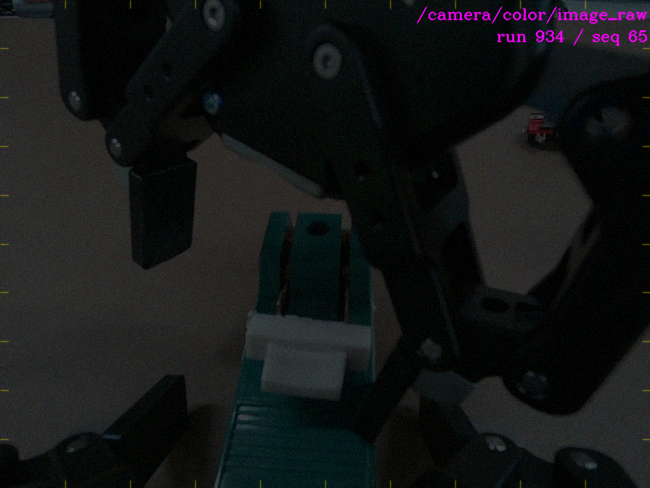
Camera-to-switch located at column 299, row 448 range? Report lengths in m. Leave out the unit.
0.108
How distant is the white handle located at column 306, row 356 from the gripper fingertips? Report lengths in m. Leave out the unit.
0.059
